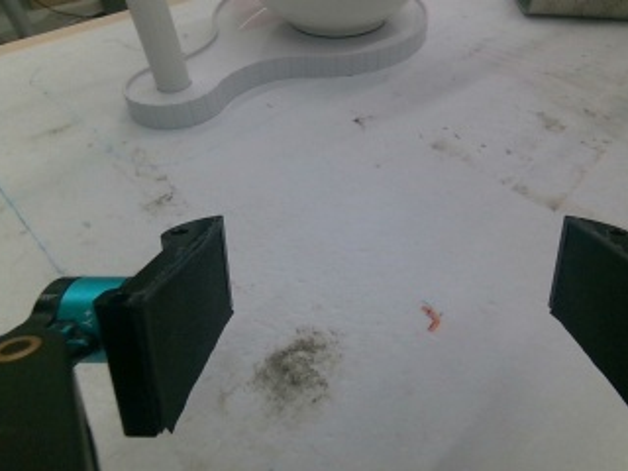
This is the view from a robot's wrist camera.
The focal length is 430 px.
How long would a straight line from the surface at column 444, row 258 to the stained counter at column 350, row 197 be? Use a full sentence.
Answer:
The actual distance between the surface at column 444, row 258 and the stained counter at column 350, row 197 is close to 2.2 in.
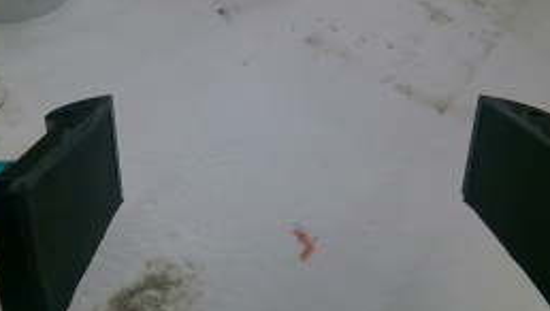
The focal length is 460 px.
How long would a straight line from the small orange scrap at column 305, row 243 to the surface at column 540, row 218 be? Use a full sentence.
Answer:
The actual distance between the small orange scrap at column 305, row 243 and the surface at column 540, row 218 is close to 3.4 in.
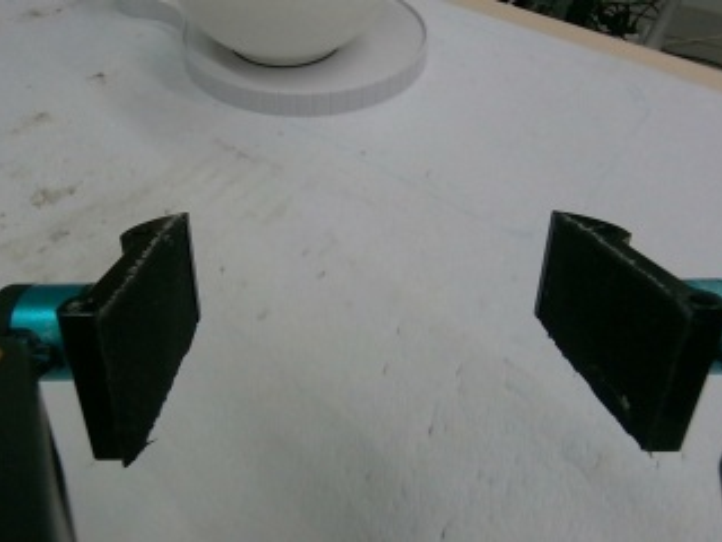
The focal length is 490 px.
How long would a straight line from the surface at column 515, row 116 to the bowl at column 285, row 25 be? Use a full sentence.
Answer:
The actual distance between the surface at column 515, row 116 and the bowl at column 285, row 25 is close to 5.7 in.
